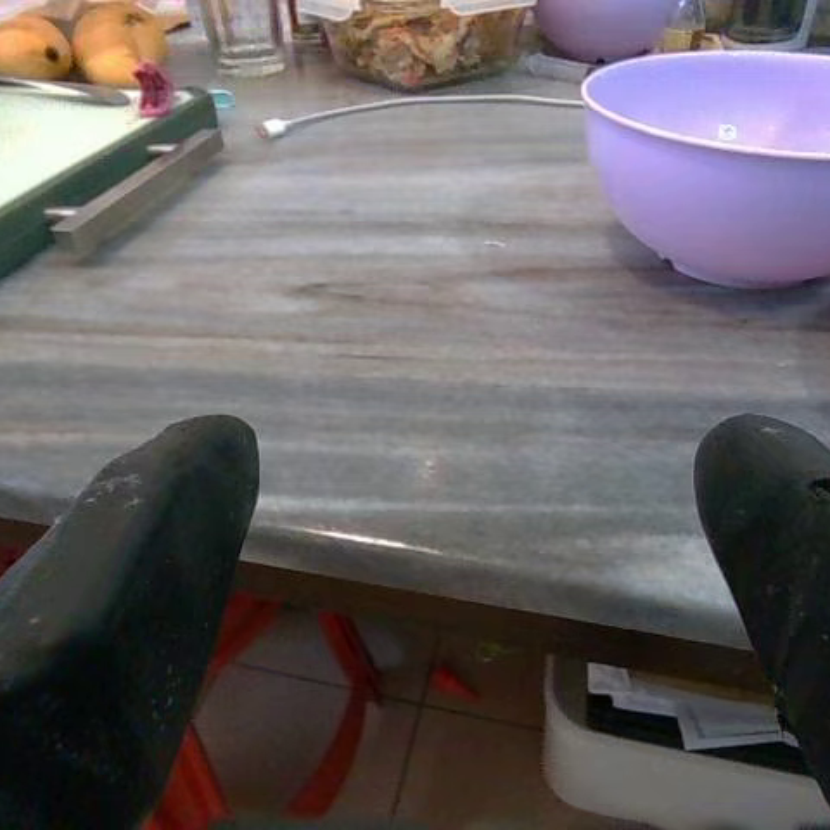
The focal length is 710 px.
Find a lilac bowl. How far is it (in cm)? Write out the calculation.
Pixel: (588, 30)
Edge pixels: (542, 31), (661, 31)
Size in pixels = 661 - 542 = 119 px
True size ≈ 9.4 cm
Distance from the camera = focal length * true size / size in pixels = 710 * 9.4 / 119 = 56.1 cm
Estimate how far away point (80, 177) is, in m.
0.335
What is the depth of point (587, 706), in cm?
66.1
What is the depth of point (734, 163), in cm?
20.9
